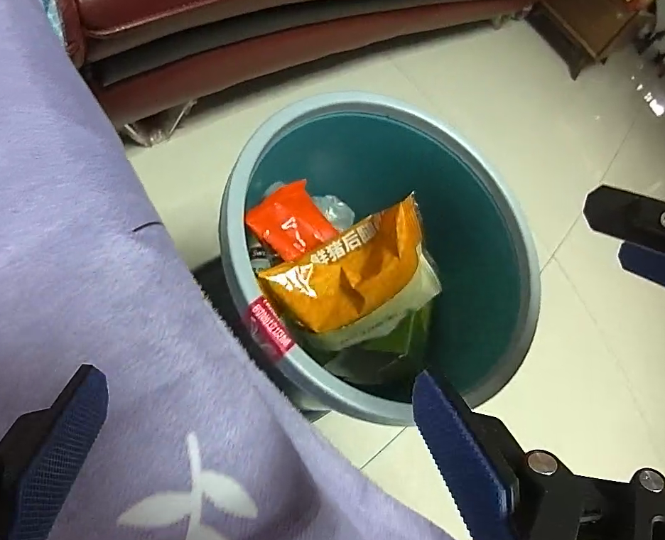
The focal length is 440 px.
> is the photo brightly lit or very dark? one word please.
bright
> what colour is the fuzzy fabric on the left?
the fuzzy fabric is light purple.
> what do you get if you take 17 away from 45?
taking 17 away from 45 leaves 28.
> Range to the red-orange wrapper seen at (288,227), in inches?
12.0
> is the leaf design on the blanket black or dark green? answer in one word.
white
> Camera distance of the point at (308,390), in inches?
8.7
